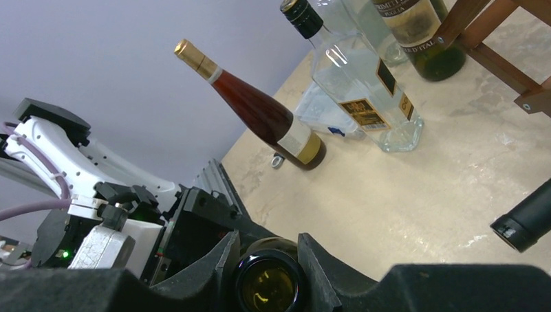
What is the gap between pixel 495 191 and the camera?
1.125 feet

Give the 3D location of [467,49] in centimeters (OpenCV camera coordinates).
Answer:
(18.8, -10.5, 29.3)

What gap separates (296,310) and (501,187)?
35.1cm

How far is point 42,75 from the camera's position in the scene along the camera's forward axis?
69.8 cm

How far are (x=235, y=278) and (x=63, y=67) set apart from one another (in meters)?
0.83

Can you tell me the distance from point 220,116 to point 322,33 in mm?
579

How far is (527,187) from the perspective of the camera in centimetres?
32.2

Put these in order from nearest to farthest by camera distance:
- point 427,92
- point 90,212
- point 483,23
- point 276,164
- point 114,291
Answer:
point 114,291, point 90,212, point 483,23, point 427,92, point 276,164

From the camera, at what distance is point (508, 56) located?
16.70 inches

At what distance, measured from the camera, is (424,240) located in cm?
36.9

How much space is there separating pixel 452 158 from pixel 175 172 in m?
0.74

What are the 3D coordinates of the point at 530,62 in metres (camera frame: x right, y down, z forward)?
(0.339, -0.125, 0.398)

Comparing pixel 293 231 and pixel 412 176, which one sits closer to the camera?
pixel 412 176

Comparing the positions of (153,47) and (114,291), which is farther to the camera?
(153,47)

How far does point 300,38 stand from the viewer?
88.7 cm

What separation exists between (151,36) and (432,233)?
746 millimetres

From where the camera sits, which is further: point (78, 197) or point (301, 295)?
point (78, 197)

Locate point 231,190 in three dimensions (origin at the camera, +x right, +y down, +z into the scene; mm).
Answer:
(-117, 92, 788)

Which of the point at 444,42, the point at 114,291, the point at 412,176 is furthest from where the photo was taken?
the point at 412,176

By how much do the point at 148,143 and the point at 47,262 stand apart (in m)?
0.64

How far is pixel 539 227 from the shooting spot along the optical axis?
23.1 cm

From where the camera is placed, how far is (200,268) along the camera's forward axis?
89 mm

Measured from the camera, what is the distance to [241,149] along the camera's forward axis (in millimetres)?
863
